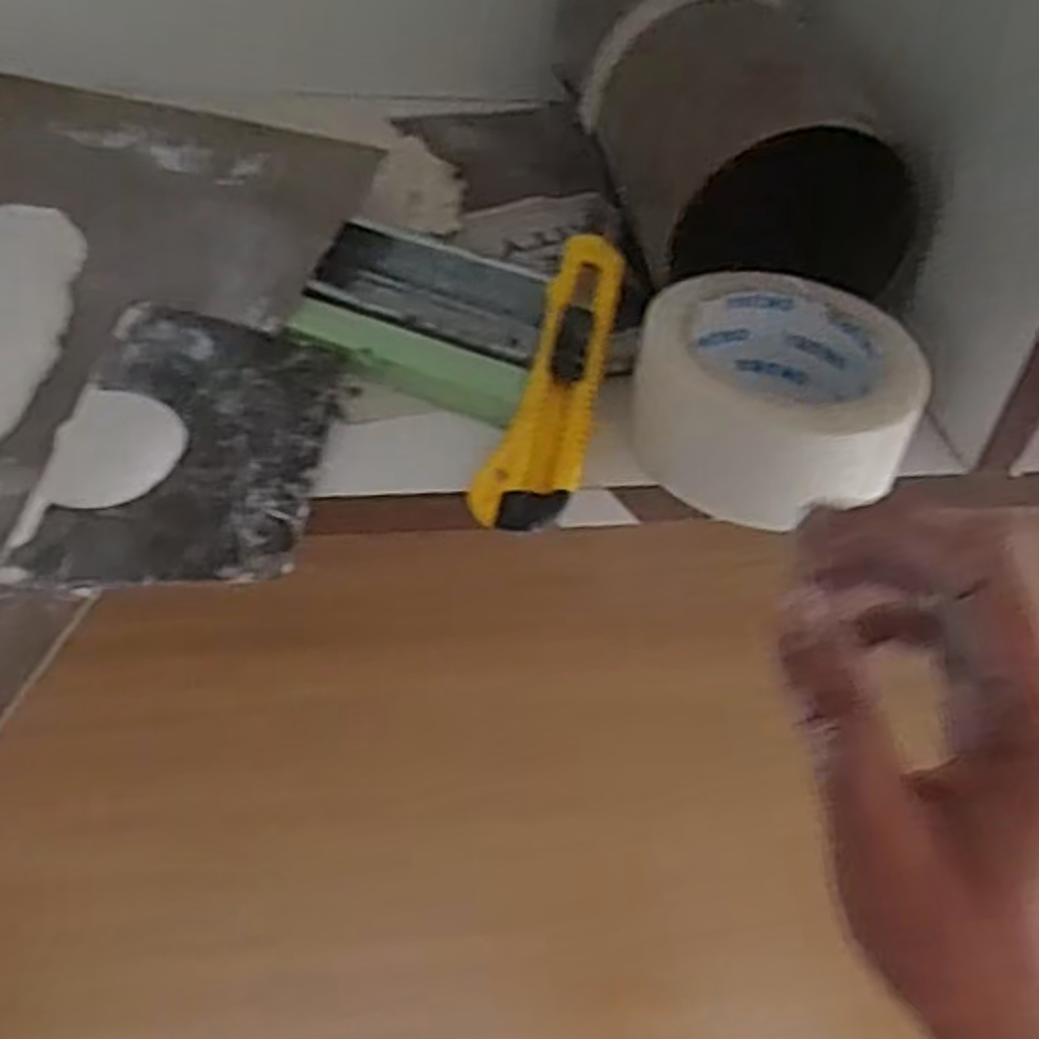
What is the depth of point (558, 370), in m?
0.435
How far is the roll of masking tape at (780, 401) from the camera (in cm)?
43.7
